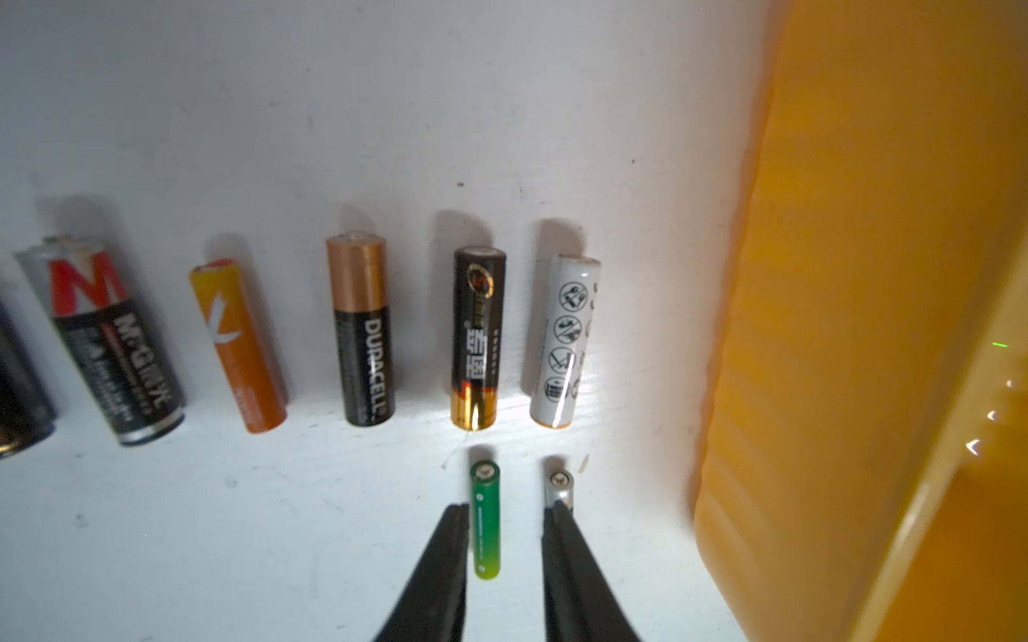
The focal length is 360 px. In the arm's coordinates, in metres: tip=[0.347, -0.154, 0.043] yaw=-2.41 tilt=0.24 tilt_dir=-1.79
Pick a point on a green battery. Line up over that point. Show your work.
Green battery: at (483, 471)
Spot straight below the gripper: (492, 442)
Error right in the picture ~ -0.004 m
Error up in the picture ~ -0.006 m
Picture right, in the arm's axes = (cos(yaw), sin(yaw)) = (cos(-2.41), sin(-2.41)) = (-0.744, -0.668)
Picture up, in the arm's axes = (-sin(yaw), cos(yaw)) = (0.668, -0.744)
Move = error right * picture right + error up * picture up = -0.004 * (-0.744, -0.668) + (-0.006) * (0.668, -0.744) = (-0.001, 0.007) m
Goal = tip + move = (0.347, -0.154) + (-0.001, 0.007) = (0.346, -0.147) m
Distance to move = sqrt((-0.001)**2 + 0.007**2) = 0.007 m
Already lined up (within 0.02 m)? 0.007 < 0.02, so yes
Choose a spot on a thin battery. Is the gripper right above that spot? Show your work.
Thin battery: at (362, 335)
Spot straight below the gripper: (492, 442)
Error right in the picture ~ -0.034 m
Error up in the picture ~ 0.046 m
Picture right, in the arm's axes = (cos(yaw), sin(yaw)) = (cos(-2.41), sin(-2.41)) = (-0.744, -0.668)
Picture up, in the arm's axes = (-sin(yaw), cos(yaw)) = (0.668, -0.744)
Move = error right * picture right + error up * picture up = -0.034 * (-0.744, -0.668) + 0.046 * (0.668, -0.744) = (0.056, -0.012) m
Goal = tip + move = (0.347, -0.154) + (0.056, -0.012) = (0.403, -0.166) m
Distance to move = sqrt(0.056**2 + (-0.012)**2) = 0.057 m
Lined up (within 0.02 m)? 0.057 >= 0.02, so no
